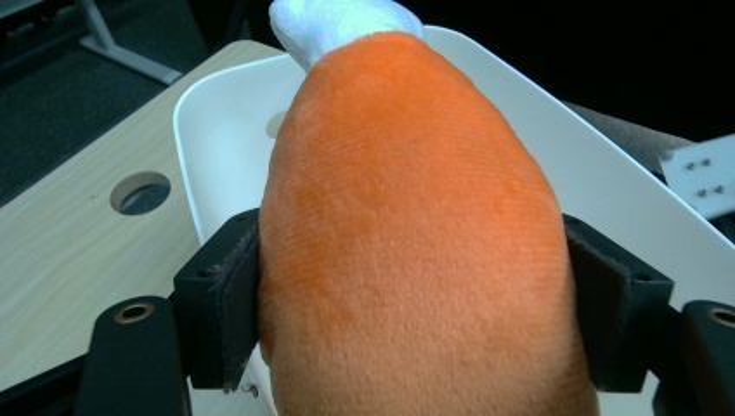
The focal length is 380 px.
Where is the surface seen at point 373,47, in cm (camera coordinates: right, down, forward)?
(0.1, -3.4, 8.0)

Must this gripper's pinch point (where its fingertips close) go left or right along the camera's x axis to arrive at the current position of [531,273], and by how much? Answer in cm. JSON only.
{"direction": "right", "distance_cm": 1.7}

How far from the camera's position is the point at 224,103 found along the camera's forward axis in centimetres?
21.2

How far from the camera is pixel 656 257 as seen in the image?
7.68 inches

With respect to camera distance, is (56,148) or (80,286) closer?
(80,286)

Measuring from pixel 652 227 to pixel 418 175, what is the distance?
0.627 ft

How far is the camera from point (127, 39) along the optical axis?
58.96 inches

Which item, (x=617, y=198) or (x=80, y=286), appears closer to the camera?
(x=617, y=198)

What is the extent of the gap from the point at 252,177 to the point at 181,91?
0.716 ft

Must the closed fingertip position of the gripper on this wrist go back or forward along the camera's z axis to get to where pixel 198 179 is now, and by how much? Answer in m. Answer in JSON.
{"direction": "forward", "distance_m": 0.071}

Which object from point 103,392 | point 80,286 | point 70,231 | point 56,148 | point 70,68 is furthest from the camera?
point 70,68

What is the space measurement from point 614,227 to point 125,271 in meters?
0.332

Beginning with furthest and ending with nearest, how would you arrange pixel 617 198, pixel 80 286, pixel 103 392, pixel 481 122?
pixel 80 286 → pixel 617 198 → pixel 481 122 → pixel 103 392

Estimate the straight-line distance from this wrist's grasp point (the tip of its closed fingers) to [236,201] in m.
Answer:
0.181

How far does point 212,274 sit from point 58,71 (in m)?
1.780

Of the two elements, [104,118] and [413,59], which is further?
[104,118]

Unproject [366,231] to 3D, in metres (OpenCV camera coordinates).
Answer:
(0.000, 0.004, 0.061)

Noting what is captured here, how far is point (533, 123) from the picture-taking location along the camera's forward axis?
0.229 m

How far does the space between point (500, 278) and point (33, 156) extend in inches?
59.58

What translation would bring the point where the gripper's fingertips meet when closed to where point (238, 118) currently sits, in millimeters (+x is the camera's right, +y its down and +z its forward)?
(-87, -61, 111)

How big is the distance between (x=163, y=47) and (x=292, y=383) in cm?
175.6

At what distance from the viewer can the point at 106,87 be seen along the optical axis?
1.337 meters

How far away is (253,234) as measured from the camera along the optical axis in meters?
0.080

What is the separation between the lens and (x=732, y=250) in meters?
0.168

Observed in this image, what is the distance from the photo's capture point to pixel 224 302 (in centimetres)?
6.6

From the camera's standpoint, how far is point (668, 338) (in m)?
0.064

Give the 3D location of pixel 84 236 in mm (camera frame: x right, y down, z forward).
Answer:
(-227, 23, 299)
